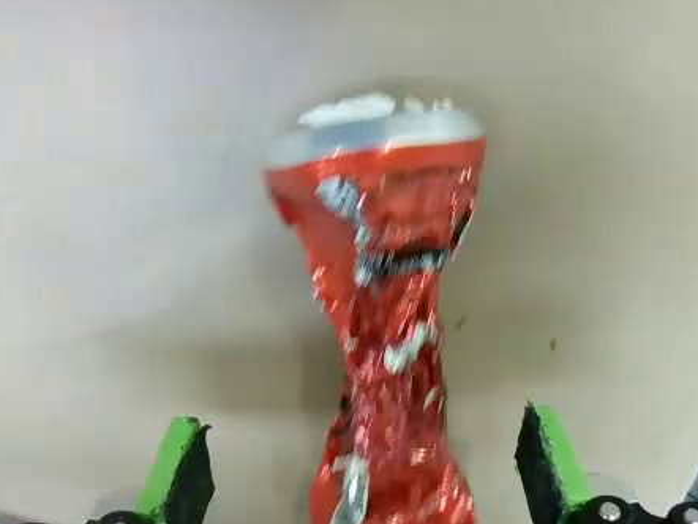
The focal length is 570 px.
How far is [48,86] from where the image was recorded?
0.473 feet

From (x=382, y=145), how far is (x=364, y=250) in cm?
2.1

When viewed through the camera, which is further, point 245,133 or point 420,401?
point 245,133

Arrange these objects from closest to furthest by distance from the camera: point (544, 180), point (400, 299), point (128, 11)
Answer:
point (400, 299)
point (128, 11)
point (544, 180)

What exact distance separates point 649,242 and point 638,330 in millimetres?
32

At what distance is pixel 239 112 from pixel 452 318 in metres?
0.089

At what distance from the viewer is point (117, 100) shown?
0.147 meters

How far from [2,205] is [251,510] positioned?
0.138 meters

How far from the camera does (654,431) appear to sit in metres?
0.198

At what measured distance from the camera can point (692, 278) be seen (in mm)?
177

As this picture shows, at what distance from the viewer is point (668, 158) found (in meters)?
0.162

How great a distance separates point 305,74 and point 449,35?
0.135 ft

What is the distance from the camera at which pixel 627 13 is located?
14.7 cm

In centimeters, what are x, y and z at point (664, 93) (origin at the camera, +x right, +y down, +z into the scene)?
(9.9, -5.3, 15.5)

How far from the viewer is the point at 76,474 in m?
0.188

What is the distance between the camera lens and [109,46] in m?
0.142

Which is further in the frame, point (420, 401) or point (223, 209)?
point (223, 209)

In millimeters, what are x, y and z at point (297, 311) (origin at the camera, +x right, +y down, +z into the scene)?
(-15, 15, 171)

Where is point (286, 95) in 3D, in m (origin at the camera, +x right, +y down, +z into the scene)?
(-0.017, -0.045, 0.151)

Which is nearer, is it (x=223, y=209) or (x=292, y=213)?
(x=292, y=213)

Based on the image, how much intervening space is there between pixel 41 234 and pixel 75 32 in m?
0.062

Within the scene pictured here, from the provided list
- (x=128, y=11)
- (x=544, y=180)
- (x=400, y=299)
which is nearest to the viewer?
(x=400, y=299)

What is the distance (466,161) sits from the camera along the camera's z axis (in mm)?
115
